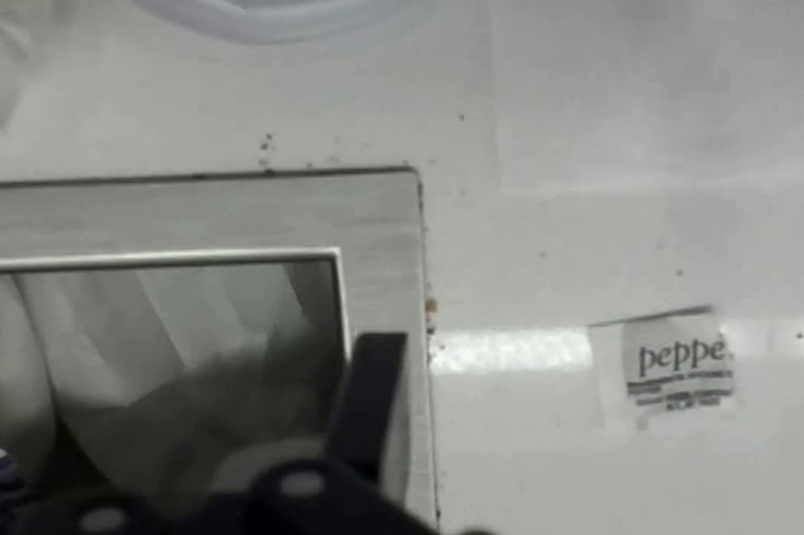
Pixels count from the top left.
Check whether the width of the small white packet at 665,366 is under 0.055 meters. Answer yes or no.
Yes.
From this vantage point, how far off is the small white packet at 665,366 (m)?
The camera is 0.238 meters from the small white packet at 665,366.
